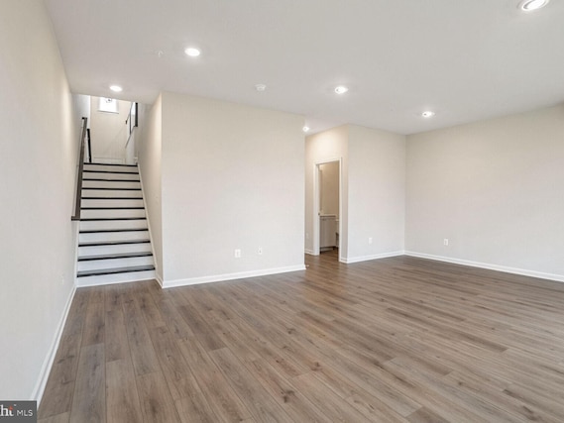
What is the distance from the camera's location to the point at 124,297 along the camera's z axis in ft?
12.2

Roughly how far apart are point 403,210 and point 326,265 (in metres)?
2.53

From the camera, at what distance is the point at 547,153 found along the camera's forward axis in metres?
4.61

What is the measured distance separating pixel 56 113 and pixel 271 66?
2239 millimetres

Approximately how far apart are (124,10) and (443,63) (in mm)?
3132

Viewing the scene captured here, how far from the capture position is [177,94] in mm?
4167

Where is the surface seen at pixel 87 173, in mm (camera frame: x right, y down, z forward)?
(-4023, -782, 6148)

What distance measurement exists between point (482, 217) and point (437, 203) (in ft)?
2.93

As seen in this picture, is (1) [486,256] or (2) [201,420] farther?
(1) [486,256]

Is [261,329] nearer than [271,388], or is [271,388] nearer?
[271,388]

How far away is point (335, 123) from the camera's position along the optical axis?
581 centimetres

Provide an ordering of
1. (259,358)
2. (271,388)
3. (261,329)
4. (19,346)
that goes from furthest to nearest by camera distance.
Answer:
1. (261,329)
2. (259,358)
3. (271,388)
4. (19,346)

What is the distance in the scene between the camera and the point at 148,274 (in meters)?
4.58

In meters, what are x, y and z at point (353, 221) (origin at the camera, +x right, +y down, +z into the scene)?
(1.44, 0.20, 5.92)

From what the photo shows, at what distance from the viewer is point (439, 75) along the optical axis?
3494mm

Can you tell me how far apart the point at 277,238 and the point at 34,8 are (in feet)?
12.7

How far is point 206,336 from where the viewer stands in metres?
2.68

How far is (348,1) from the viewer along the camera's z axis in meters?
2.21

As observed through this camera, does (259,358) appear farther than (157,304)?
No

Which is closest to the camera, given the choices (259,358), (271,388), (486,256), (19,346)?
(19,346)

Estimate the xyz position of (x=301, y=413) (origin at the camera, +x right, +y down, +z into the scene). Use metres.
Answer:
(0.12, 1.16, 1.69)

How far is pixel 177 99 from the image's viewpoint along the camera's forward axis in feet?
13.7

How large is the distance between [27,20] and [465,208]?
651 centimetres
